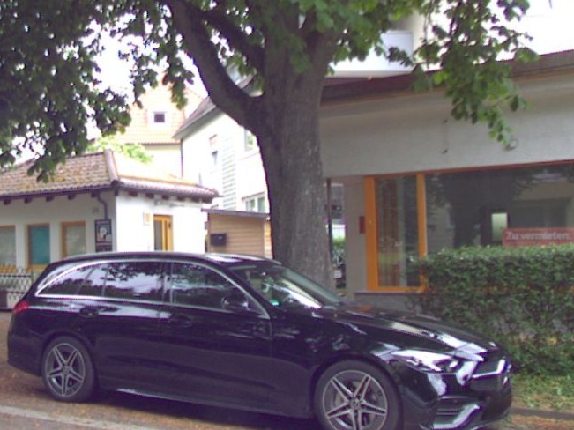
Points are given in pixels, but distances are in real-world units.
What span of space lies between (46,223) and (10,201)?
121 centimetres

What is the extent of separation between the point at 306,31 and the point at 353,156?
5467mm

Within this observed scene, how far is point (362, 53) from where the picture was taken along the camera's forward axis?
10.8 m

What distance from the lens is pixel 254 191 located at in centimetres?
3062

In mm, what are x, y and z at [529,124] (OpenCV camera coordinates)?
(3533, -1332, 14686)

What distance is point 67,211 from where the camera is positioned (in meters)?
21.3

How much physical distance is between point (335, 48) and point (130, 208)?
11.8m

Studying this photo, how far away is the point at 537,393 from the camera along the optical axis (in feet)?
28.9

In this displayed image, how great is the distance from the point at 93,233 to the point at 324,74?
38.9ft

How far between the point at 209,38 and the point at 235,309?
145 inches

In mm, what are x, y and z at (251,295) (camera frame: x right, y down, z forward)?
(-359, 780, 8896)

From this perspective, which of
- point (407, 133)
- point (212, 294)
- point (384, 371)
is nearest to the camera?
point (384, 371)

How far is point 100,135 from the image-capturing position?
16.4 metres

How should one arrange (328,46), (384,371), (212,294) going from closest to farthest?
(384,371) → (212,294) → (328,46)

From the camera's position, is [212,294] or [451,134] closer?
[212,294]

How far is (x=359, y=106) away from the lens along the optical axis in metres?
15.3

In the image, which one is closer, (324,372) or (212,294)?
(324,372)

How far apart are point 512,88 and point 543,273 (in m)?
1.95

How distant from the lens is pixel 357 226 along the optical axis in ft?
57.0

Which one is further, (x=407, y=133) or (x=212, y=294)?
(x=407, y=133)

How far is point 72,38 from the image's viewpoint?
1124cm

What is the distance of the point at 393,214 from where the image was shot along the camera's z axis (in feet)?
55.3

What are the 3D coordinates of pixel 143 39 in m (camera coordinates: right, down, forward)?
(-2.14, -2.59, 13.21)
